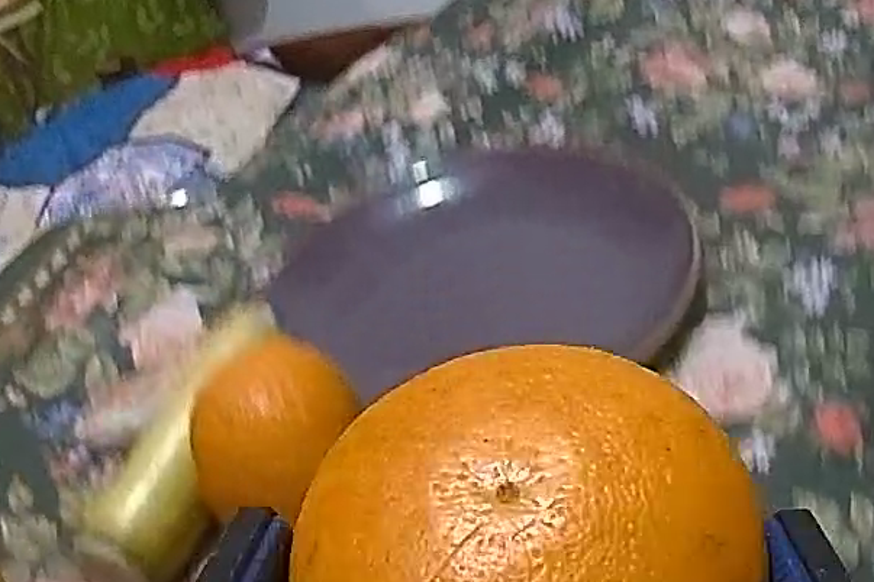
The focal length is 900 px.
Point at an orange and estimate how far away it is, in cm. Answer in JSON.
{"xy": [531, 561], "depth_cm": 9.2}
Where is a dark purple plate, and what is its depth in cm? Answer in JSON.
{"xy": [499, 246], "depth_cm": 40.7}
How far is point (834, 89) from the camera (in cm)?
49.6
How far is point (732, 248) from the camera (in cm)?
37.2
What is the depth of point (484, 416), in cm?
10.6
